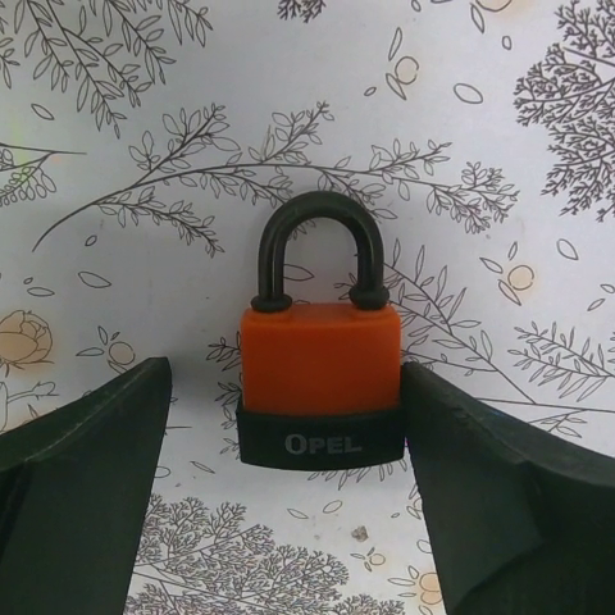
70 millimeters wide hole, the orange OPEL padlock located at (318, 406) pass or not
Yes
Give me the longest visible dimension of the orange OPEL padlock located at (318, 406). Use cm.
I'd say 7.3 centimeters.
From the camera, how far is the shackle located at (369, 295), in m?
Estimated at 0.132 meters.
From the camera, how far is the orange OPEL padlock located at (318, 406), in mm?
It's about 133 millimeters away.
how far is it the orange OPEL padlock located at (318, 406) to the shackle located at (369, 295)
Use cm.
The distance is about 3.2 centimeters.
